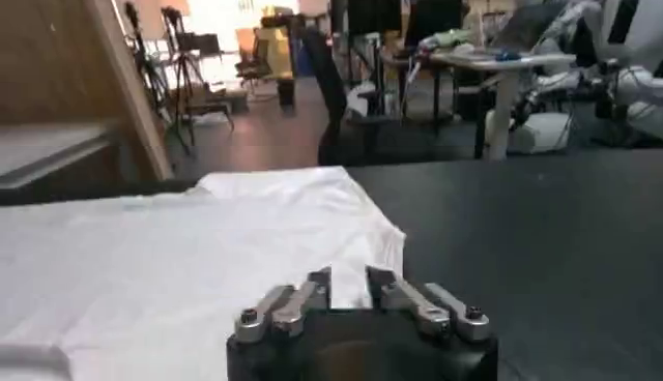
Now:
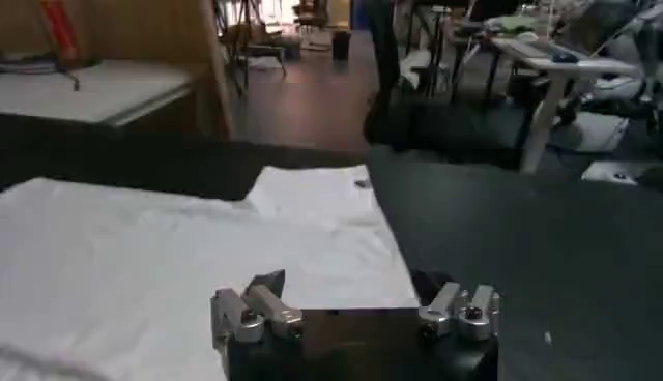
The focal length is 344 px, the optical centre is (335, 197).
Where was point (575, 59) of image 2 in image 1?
[517, 56]
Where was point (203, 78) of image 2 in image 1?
[121, 127]
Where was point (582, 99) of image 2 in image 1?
[529, 98]
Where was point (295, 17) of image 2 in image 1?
[237, 72]
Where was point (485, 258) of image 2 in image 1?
[511, 275]
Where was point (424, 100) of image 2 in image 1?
[376, 119]
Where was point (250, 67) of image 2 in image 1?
[196, 125]
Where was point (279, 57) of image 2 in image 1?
[225, 111]
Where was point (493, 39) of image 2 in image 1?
[432, 55]
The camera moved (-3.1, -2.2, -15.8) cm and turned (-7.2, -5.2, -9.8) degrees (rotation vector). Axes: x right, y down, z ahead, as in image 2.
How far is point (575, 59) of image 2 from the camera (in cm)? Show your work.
Match in image 1: (517, 56)
Lens distortion: small
Without the rotation = (517, 56) rotated by (7.2, 5.2, 9.8) degrees = (600, 33)
Shift in y = 33 - 59 = -26 px
Pixels from centre = 33 - 197 = -164 px
Depth = (focal length * move down - pixels from centre * move ahead) / shift = (344 * (-2.2) - (-164) * (-15.8)) / (-26) = (-756.8 - 2591.2) / (-26) = -3348 / (-26) = 128.8 cm
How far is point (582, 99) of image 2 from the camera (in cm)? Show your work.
Match in image 1: (529, 98)
Lens distortion: small
Without the rotation = (529, 98) rotated by (7.2, 5.2, 9.8) degrees = (601, 83)
Shift in x = 601 - 582 = 19 px
Pixels from centre = 601 - 335 = 266 px
Depth = (focal length * move right - pixels from centre * move ahead) / shift = (344 * (-3.1) - 266 * (-15.8)) / 19 = (-1066.4 - (-4202.8)) / 19 = 3136.4 / 19 = 165.1 cm
